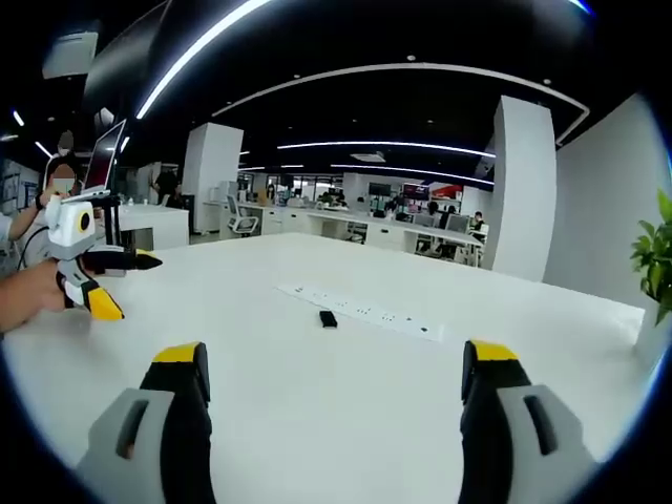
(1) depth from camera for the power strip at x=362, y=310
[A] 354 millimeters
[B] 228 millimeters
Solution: [A] 354 millimeters
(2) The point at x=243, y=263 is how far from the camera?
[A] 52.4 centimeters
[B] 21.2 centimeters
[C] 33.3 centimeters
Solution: [A] 52.4 centimeters
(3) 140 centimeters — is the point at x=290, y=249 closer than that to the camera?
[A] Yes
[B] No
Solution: [A] Yes
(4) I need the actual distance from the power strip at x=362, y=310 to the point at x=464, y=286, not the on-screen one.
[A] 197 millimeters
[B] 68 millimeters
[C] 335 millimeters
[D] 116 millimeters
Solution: [C] 335 millimeters
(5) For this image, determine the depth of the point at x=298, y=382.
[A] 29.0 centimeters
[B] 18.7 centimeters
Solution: [B] 18.7 centimeters
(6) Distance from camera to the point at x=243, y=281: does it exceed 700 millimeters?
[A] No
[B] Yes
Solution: [A] No
